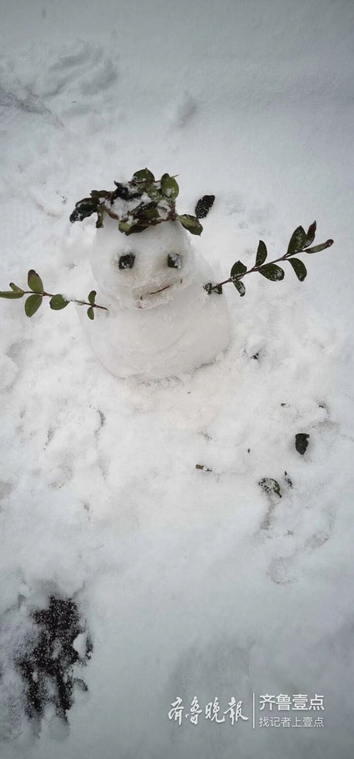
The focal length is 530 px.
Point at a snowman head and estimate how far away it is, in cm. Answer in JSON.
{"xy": [139, 252], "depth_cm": 63.2}
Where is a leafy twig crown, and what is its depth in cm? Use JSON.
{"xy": [136, 205], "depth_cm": 60.8}
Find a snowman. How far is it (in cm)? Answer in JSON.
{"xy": [149, 283], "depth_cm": 65.8}
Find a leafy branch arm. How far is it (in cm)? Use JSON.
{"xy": [272, 267], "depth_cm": 71.9}
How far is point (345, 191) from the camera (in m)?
0.95
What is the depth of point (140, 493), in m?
0.84
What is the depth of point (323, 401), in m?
0.87
